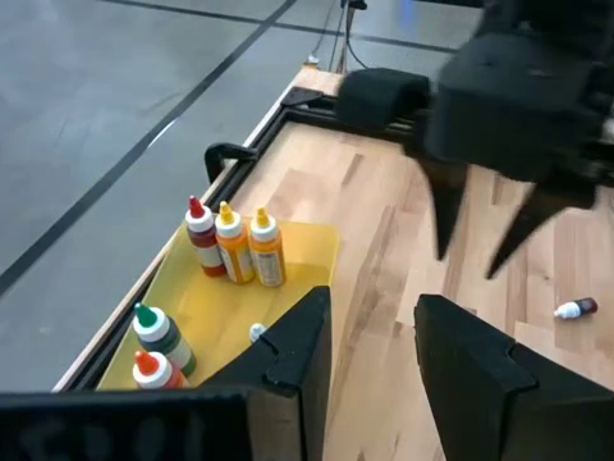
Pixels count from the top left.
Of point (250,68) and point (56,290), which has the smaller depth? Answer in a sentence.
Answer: Checking point (250,68) against point (56,290), the one with less depth is point (56,290).
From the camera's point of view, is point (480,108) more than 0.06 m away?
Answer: yep
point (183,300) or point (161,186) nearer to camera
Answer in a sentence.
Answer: Between point (183,300) and point (161,186), the lens is nearest to point (183,300).
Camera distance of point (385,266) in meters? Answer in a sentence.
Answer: The scene depth at point (385,266) is 0.52 m.
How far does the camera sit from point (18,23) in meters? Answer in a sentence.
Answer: The camera sees point (18,23) at a depth of 3.11 m.
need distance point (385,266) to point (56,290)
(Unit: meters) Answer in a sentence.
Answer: Taking depth into account, point (385,266) and point (56,290) are 1.47 m apart.
